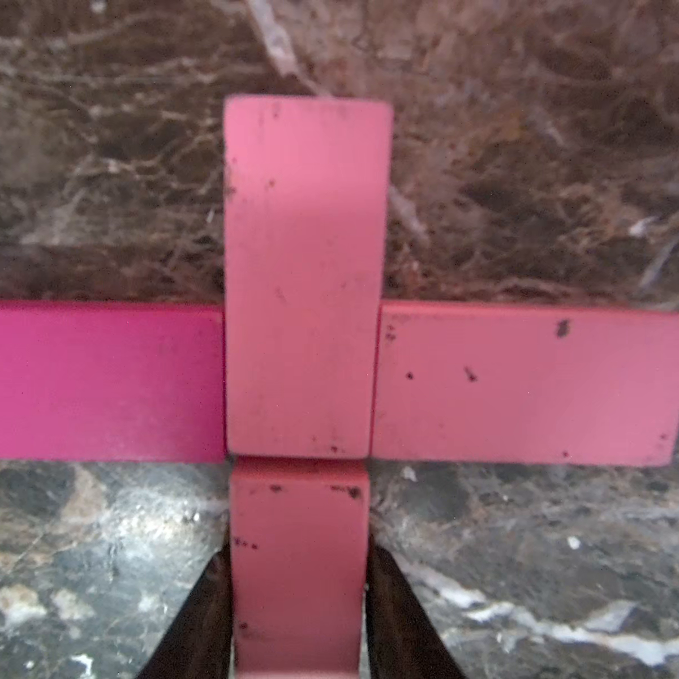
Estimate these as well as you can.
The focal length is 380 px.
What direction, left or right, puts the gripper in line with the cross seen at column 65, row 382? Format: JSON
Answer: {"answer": "left"}
